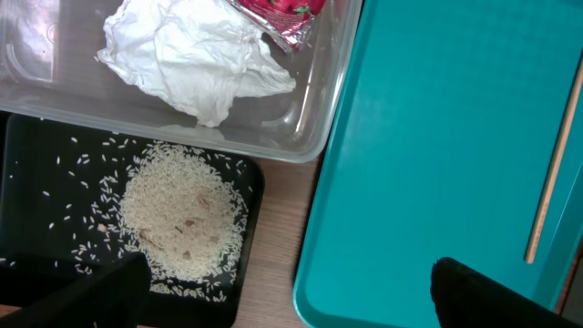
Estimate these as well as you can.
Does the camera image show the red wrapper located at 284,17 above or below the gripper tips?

above

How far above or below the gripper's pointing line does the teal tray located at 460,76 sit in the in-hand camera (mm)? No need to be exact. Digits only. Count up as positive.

+20

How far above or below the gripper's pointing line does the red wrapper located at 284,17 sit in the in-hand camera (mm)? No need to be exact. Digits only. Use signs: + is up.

+74

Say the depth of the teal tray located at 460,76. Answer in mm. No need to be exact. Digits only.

306

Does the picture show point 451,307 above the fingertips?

no

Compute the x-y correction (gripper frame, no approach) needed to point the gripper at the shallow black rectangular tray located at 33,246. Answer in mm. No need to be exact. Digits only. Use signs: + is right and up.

-273, -140

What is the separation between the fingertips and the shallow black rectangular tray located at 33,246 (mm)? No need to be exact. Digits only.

349

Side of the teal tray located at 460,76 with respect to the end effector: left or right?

right

